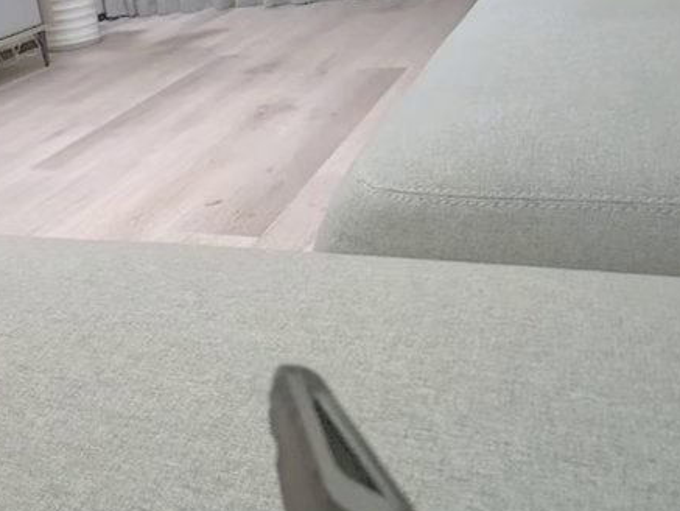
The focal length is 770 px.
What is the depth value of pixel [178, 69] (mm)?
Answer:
Approx. 2698 millimeters.
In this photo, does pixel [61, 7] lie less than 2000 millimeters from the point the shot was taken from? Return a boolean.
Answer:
False
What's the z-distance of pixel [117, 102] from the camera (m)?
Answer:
Approx. 2.352 meters.
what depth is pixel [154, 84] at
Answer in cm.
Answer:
Approx. 254.5 centimeters.
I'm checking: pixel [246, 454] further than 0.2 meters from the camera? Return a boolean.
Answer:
True
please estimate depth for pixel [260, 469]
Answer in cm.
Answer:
Approx. 25.4 centimeters.
